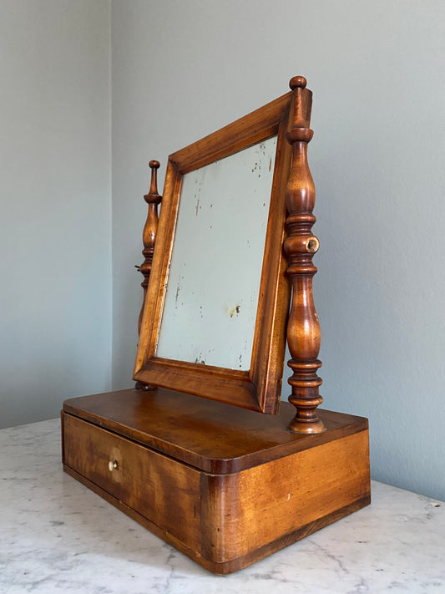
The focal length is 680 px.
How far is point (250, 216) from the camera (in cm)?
86.2
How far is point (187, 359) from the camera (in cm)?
91.8
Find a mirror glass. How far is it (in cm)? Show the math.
Position in the image: (218, 260)
Endpoints: (198, 362), (240, 151)
Apparent span = sqrt((240 - 198)^2 + (362 - 151)^2) = 215 px
Actual span: about 28.6 cm
Distance from the camera = focal length * actual span / apparent span = 680 * 28.6 / 215 = 90.5 cm
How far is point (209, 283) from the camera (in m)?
0.914
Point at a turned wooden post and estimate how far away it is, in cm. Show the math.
Position in the image: (301, 274)
Endpoints: (296, 76), (306, 432)
Apparent span = sqrt((306 - 296)^2 + (432 - 76)^2) = 356 px
Actual span: about 40.1 cm
Distance from the camera = focal length * actual span / apparent span = 680 * 40.1 / 356 = 76.6 cm
